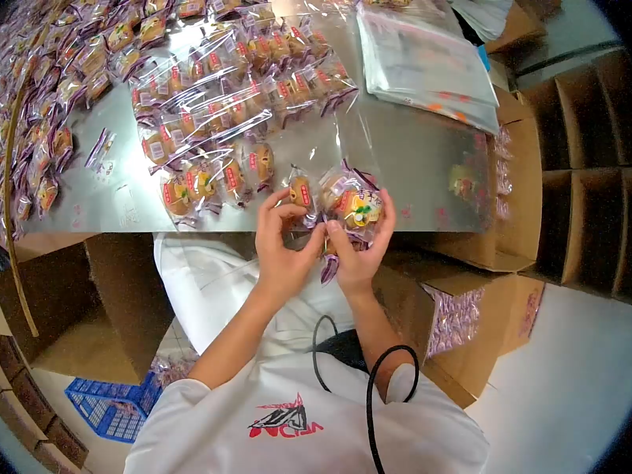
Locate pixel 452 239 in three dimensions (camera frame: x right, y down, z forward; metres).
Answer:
(0.437, 0.010, 0.692)

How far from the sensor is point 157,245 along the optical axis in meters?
0.427

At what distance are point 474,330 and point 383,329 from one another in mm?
699

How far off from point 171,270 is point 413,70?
650mm

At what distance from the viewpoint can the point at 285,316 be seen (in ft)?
1.600

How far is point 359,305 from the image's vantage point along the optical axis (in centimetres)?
34.1

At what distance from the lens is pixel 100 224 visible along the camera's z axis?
316mm

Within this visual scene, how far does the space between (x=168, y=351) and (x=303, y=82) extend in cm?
129.9

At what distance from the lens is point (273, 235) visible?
0.306m

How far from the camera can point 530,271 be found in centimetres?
66.8

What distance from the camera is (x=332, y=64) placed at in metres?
0.319

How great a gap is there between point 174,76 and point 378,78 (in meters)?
0.351

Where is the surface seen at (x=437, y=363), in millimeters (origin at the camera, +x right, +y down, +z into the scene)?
(489, 502, 784)

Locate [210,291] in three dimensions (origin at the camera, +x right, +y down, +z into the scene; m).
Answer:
(-0.213, 0.111, 0.452)

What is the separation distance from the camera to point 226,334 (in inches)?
12.84

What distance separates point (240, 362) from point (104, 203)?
0.370m

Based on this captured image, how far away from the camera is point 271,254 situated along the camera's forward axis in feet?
1.006
